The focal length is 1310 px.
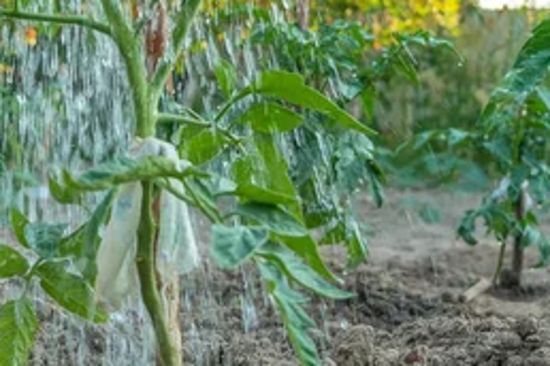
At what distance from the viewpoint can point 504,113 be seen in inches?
179

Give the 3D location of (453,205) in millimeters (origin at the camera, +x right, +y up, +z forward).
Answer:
(1158, -144, 8573)

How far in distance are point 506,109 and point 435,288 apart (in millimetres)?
786

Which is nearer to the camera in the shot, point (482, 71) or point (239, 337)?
point (239, 337)

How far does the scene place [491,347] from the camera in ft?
11.5

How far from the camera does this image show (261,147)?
2488mm

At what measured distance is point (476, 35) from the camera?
10384 millimetres

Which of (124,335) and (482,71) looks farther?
(482,71)

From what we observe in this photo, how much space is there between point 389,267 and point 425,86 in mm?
4891

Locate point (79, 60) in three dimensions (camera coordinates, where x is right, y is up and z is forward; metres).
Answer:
(-0.53, 0.34, 3.59)

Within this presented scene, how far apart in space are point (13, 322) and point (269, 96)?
0.63 m

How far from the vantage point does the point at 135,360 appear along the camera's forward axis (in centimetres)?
326

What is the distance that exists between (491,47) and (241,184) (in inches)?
330

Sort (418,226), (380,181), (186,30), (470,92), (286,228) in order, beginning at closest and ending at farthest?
(286,228) → (186,30) → (380,181) → (418,226) → (470,92)

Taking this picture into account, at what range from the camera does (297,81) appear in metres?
2.27

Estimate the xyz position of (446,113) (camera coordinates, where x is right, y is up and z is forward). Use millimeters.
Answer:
(1317, 532, 10069)

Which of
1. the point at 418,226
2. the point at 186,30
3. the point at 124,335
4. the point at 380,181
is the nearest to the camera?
the point at 186,30

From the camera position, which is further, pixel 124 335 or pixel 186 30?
pixel 124 335

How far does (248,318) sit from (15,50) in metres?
1.21

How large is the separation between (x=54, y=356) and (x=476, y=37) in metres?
7.36

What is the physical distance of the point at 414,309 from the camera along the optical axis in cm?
449

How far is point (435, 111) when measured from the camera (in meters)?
10.1

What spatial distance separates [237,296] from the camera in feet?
14.8
